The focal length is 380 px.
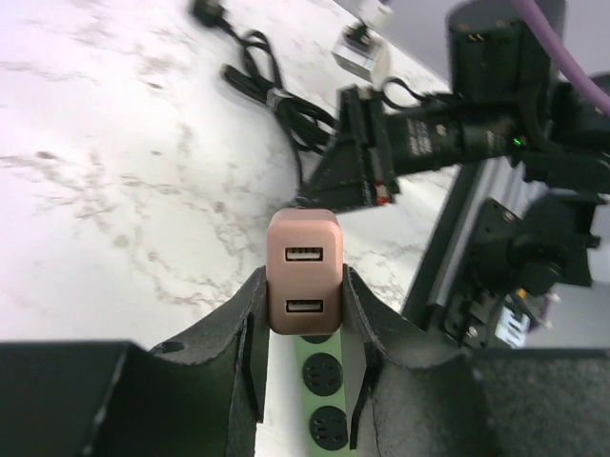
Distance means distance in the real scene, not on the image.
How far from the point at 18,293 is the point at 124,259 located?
83mm

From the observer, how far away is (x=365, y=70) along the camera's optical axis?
1.054ft

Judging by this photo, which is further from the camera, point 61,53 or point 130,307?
point 61,53

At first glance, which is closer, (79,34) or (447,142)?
(447,142)

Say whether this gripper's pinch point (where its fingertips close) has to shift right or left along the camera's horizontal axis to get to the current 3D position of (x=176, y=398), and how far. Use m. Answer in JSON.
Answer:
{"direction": "left", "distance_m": 0.016}

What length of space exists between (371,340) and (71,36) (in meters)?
0.459

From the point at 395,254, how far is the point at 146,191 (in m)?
0.277

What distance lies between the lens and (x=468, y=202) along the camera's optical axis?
19.63 inches

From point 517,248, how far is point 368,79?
0.718ft

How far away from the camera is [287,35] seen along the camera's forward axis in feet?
1.569

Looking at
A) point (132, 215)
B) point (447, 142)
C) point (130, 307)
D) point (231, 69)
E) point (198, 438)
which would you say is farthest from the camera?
point (231, 69)

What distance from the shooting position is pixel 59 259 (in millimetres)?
322

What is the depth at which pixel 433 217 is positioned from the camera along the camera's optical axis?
0.471m

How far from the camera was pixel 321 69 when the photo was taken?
0.481 metres

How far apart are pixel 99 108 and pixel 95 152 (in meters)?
0.050

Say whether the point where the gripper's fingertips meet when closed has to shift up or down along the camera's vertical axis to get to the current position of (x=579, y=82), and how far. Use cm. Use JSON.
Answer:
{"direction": "up", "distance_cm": 10.5}

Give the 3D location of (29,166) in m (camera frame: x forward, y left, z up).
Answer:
(0.335, 0.255, 0.058)

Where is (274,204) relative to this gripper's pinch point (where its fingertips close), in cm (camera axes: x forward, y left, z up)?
(25.5, 3.7, 4.7)

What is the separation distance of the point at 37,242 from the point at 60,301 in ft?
0.183

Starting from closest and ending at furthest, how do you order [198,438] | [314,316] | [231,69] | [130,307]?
[198,438] < [314,316] < [130,307] < [231,69]

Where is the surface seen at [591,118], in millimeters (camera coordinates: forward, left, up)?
(242, -184, 73)

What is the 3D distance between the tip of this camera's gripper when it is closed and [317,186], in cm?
18.7

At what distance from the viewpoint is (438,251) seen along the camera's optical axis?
0.464 m

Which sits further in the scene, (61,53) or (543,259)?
(61,53)

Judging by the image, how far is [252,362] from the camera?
0.088m

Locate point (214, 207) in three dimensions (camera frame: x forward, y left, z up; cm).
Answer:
(38.1, 9.7, 2.4)

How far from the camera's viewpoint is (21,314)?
30.2cm
